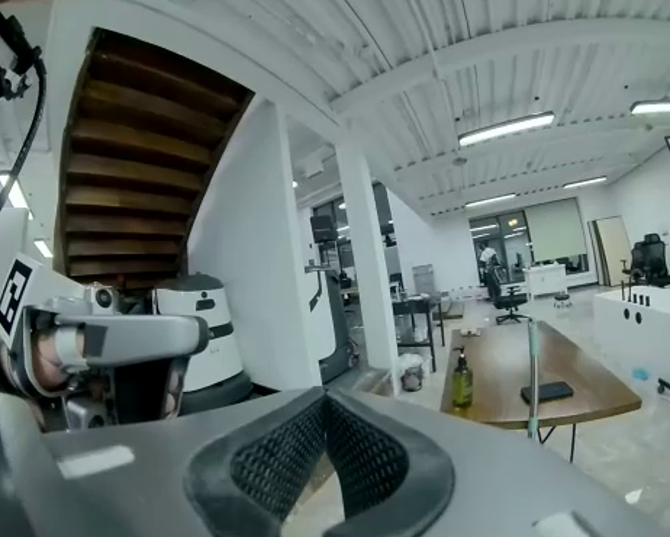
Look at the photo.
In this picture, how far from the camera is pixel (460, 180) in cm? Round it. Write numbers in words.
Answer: Four hundred nine centimetres.
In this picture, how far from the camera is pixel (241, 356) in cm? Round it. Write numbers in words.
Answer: One hundred eighty centimetres.
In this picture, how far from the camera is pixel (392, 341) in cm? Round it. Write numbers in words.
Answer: Two hundred one centimetres.
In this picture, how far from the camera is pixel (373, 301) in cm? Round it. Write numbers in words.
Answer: Two hundred three centimetres.
